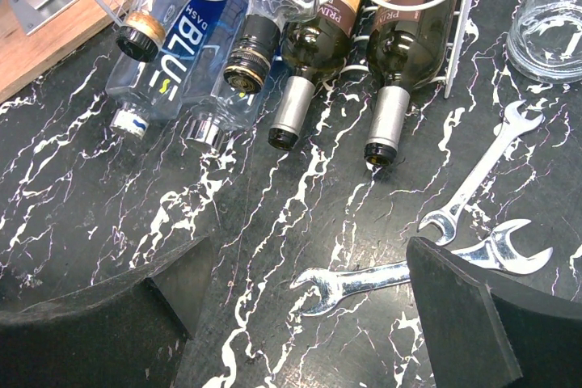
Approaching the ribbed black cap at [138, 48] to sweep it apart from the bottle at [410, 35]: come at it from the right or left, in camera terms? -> right
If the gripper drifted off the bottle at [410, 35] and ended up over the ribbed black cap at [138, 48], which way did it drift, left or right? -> left
